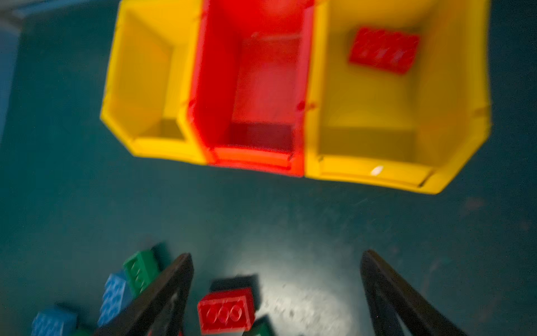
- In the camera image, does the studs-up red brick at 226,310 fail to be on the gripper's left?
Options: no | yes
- no
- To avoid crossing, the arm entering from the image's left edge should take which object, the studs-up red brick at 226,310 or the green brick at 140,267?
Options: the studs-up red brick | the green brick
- the green brick
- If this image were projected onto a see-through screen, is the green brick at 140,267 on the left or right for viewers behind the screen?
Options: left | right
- right
